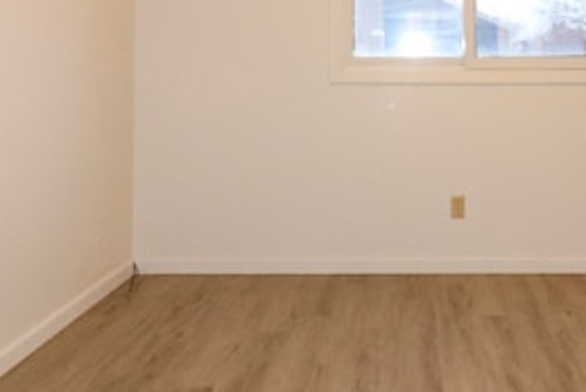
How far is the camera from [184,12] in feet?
10.6

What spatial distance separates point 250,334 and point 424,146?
1267 millimetres

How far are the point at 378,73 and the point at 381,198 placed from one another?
644mm

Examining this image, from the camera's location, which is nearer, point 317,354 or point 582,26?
point 317,354

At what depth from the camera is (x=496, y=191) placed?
309 cm

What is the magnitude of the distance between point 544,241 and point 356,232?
975 millimetres

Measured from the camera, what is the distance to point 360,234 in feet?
10.6

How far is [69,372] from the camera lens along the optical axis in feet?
7.85

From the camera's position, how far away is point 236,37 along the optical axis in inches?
127

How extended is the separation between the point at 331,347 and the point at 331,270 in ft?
2.87

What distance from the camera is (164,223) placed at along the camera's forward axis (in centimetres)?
340

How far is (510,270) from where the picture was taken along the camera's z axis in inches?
122

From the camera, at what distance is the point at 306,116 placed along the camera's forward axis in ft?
10.5

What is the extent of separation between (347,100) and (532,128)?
3.18ft

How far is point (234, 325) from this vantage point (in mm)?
2705

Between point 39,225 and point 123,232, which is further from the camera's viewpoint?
point 123,232

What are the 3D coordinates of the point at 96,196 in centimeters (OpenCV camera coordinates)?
(-85, -2, 303)

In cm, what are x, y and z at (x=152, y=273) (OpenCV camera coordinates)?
(-68, 37, 342)

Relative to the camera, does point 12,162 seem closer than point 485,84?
Yes

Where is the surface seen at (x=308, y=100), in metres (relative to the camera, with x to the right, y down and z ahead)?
(0.10, -0.50, 3.20)

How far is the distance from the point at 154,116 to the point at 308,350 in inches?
61.2
